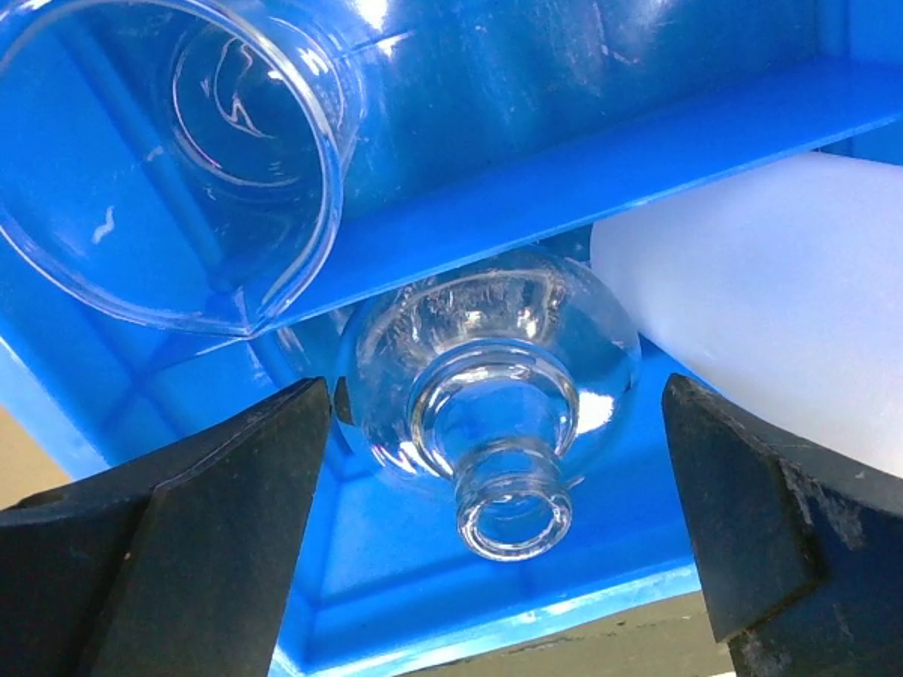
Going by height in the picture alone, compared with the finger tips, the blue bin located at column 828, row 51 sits higher.
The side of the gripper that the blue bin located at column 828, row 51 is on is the right.
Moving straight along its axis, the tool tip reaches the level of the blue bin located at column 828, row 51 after 2.8 inches.
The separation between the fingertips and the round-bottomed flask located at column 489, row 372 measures 0.9 inches.
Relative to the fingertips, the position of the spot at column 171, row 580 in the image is lower.
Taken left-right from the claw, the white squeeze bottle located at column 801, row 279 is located 2.4 inches right.
